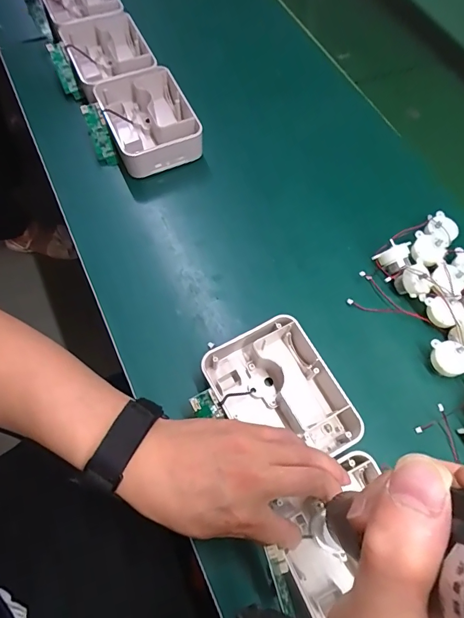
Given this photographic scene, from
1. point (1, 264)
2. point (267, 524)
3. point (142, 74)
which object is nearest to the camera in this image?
point (267, 524)

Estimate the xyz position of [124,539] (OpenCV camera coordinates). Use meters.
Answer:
(-0.115, 0.246, 0.429)

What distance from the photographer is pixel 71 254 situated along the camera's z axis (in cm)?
125.2

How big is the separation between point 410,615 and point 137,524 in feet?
1.266

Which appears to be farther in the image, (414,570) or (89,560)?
(89,560)

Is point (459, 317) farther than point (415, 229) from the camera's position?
No

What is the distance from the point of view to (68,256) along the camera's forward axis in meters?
1.260

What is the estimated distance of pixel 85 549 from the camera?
0.418m

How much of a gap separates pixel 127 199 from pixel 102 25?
0.967 ft

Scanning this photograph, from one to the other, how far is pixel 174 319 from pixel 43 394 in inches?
6.22

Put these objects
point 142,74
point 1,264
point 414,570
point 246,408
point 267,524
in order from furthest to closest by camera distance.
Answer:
point 1,264 → point 142,74 → point 246,408 → point 267,524 → point 414,570

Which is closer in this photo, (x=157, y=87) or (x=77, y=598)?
(x=77, y=598)

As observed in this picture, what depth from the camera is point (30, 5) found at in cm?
58.9

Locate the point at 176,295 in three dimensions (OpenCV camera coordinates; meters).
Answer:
(-0.058, -0.015, 0.426)

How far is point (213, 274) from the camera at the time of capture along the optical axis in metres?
0.440

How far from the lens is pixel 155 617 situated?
404 mm

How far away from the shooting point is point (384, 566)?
114 mm

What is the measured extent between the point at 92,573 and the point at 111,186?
0.431 metres

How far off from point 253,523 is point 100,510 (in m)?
0.236

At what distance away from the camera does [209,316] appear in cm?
42.3

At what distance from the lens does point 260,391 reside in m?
0.385

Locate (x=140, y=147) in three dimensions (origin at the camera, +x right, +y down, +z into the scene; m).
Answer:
(-0.108, -0.190, 0.472)

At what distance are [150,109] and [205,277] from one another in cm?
21.5
